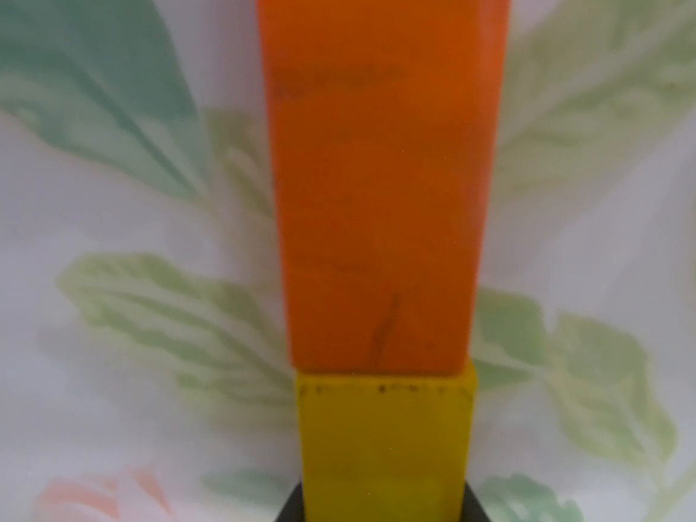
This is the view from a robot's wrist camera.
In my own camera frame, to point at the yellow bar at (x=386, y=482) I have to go up.
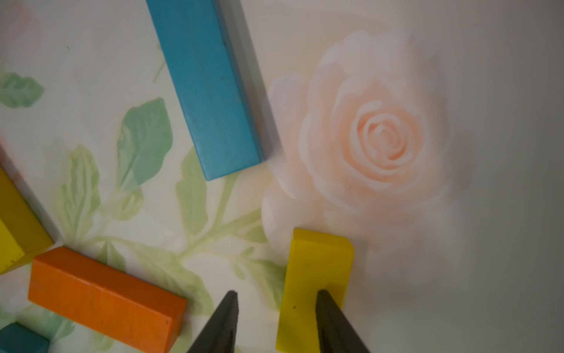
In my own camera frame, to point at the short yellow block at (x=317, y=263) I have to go up.
